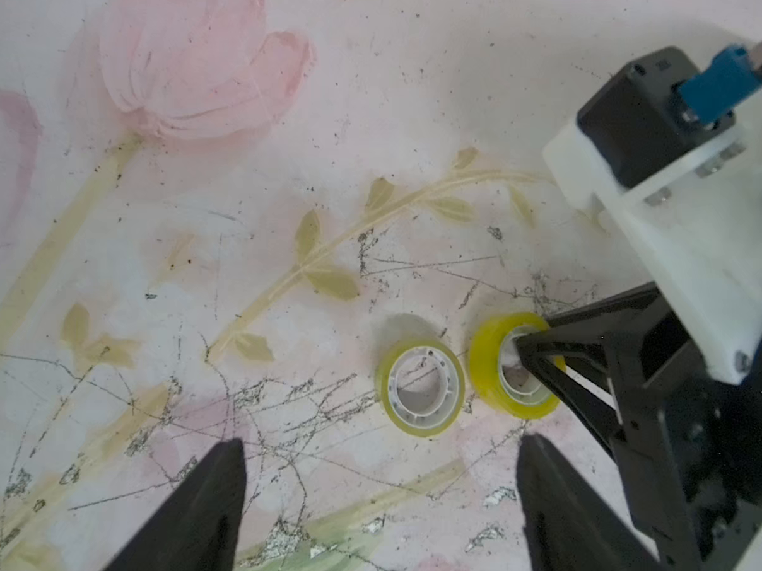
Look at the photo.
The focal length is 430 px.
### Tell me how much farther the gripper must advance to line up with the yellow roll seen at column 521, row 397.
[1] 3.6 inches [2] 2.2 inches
1

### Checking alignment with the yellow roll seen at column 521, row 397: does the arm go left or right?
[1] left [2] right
2

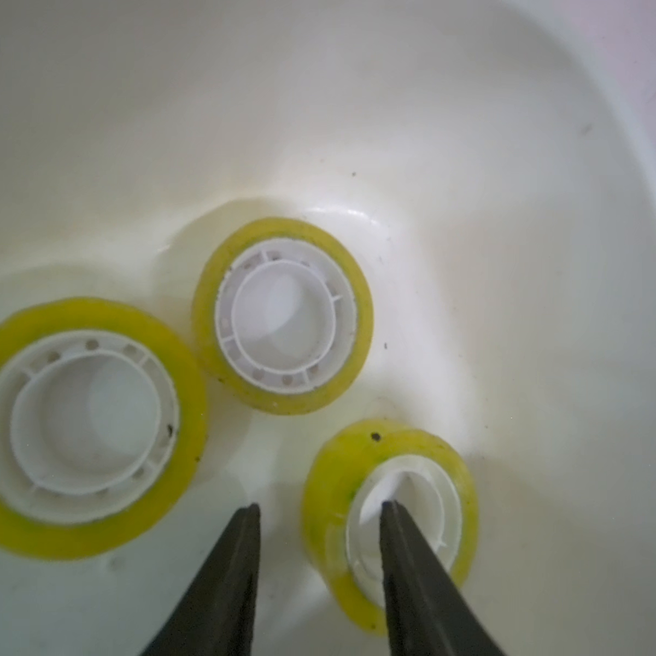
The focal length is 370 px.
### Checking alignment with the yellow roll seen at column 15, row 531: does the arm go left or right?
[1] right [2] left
2

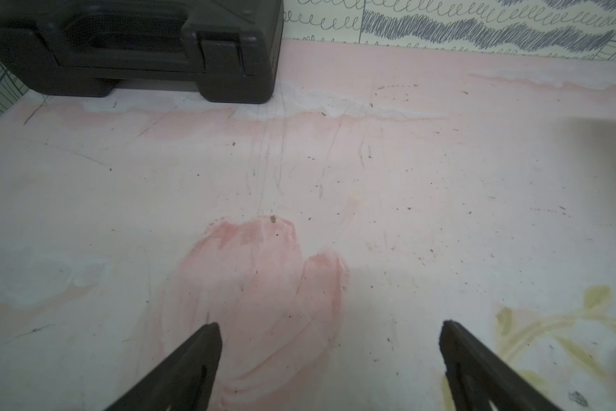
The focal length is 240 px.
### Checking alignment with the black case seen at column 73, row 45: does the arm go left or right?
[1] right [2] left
2

